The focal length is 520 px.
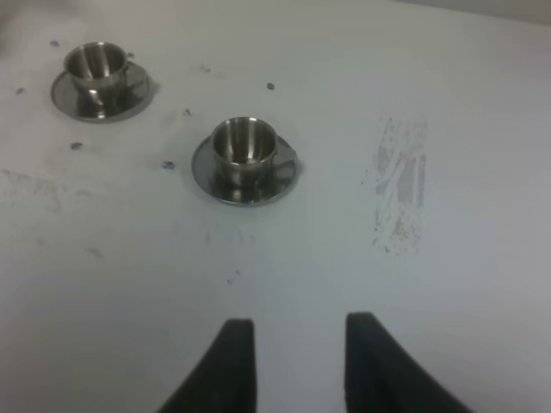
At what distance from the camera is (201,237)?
429 millimetres

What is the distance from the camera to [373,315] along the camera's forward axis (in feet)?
1.28

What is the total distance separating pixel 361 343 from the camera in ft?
0.33

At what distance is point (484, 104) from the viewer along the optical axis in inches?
21.60

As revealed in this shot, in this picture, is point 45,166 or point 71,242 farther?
point 45,166

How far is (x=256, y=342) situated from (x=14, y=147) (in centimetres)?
29.5

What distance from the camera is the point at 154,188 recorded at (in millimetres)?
460

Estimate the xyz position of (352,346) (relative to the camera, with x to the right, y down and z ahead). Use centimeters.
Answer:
(1.6, 2.8, 10.5)

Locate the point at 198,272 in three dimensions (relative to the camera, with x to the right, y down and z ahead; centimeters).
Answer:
(-5.9, 4.9, 40.8)

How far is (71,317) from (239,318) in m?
0.12

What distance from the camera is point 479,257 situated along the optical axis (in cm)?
42.6

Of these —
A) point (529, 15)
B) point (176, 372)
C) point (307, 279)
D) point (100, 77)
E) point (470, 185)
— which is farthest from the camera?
point (529, 15)

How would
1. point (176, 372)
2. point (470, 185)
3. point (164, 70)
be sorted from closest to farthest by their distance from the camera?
point (176, 372)
point (470, 185)
point (164, 70)

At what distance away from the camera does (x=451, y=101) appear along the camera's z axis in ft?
1.80

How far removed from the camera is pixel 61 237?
0.42 meters

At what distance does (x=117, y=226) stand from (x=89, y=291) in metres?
0.06

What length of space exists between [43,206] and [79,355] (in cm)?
14.4

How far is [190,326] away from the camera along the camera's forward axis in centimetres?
37.9

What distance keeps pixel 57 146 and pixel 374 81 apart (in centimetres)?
33.1

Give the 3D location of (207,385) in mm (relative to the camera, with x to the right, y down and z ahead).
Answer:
(-11, 29, 87)

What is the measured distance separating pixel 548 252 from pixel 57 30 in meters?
0.56

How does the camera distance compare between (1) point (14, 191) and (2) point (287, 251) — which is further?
(1) point (14, 191)

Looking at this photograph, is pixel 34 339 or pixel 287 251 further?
pixel 287 251
